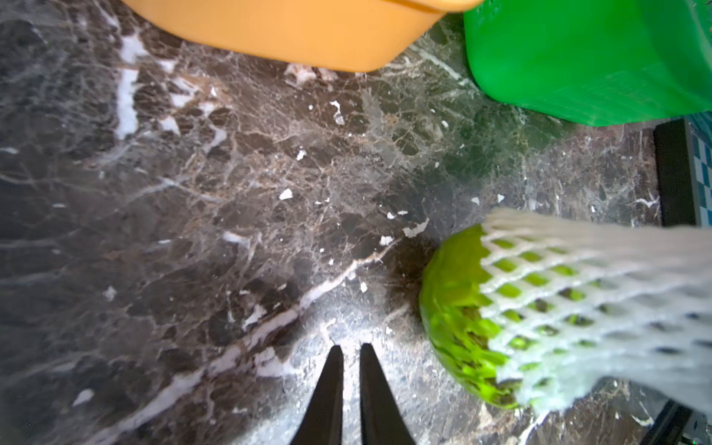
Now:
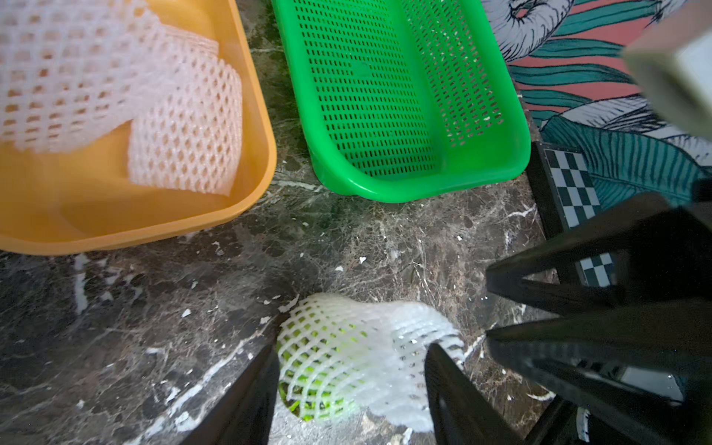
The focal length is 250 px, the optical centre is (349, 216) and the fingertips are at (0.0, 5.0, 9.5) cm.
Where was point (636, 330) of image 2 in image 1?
out of view
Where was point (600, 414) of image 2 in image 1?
out of view
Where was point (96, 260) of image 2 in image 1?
[158, 58]
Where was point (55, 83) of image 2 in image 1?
out of view
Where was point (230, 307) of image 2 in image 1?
[345, 206]
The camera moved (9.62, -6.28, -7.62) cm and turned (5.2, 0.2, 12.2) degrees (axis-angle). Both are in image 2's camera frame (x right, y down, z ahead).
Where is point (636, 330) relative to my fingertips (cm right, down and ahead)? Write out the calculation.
Same point in image 1: out of view, so can't triangulate
Depth ≈ 7.9 cm
Right of the camera ≈ 9.1 cm
Down from the camera ≈ 3.4 cm
Offset = (right, down, depth) − fingertips = (9.1, 3.4, 7.9) − (0.0, 5.0, 9.5) = (9.1, -1.6, -1.6) cm
Between the fingers? no
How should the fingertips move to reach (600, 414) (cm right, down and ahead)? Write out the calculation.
Same point in image 1: out of view, so can't triangulate
Depth ≈ 9.6 cm
Right of the camera ≈ 9.7 cm
Down from the camera ≈ 7.1 cm
Offset = (right, down, depth) − fingertips = (9.7, 7.1, 9.6) − (0.0, 5.0, 9.5) = (9.7, 2.1, 0.1) cm
Between the fingers? no
